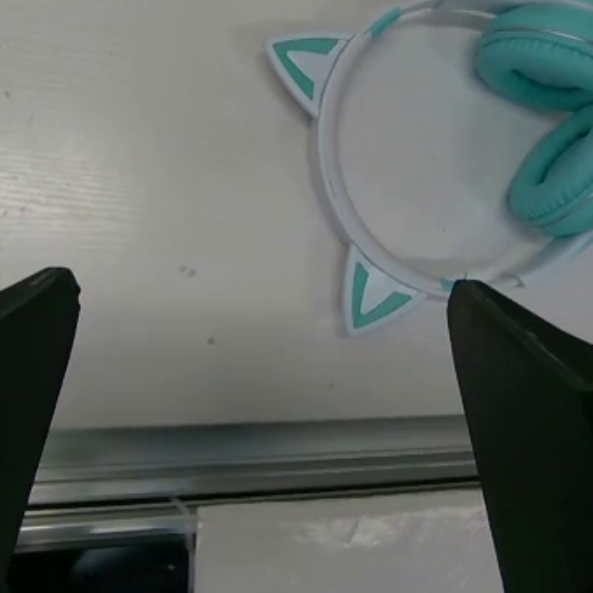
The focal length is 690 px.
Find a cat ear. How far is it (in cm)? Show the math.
Location: (305, 60)
Edges: (266, 48), (328, 74)
Size in the image = √((328 - 266)² + (74 - 48)²) = 67 px
Physical size ≈ 3.8 cm
Depth = focal length · physical size / size in the image = 690 · 3.8 / 67 = 39.1 cm
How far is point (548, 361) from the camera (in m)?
0.093
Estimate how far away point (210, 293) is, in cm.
38.1
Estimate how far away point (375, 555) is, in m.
0.391
